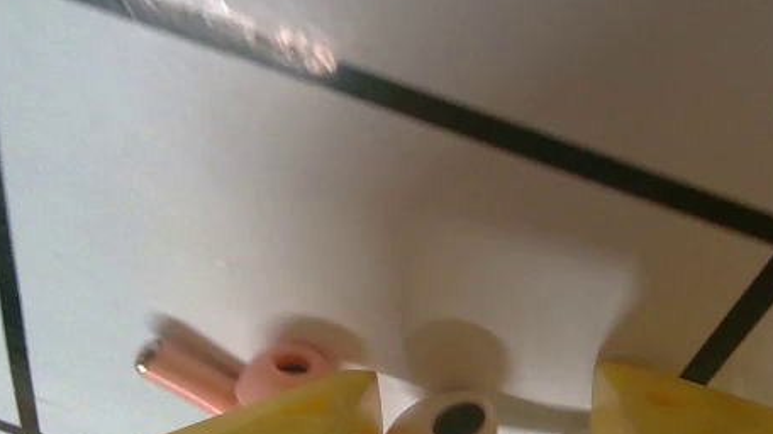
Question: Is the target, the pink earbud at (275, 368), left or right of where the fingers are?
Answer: left

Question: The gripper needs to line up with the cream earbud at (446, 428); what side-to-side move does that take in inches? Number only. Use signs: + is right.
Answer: -0.2

